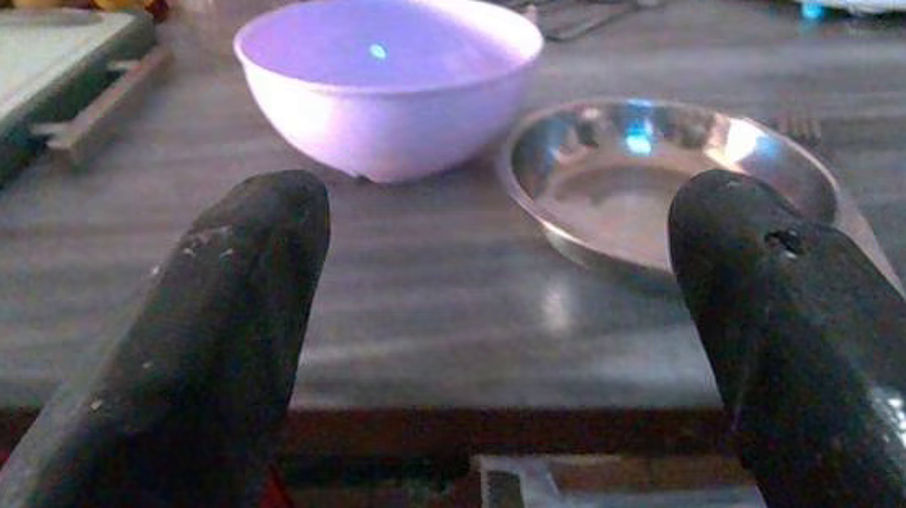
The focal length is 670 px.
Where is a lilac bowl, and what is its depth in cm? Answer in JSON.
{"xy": [340, 64], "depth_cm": 36.2}
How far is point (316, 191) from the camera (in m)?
0.10
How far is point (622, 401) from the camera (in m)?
0.22
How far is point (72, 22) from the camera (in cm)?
46.7
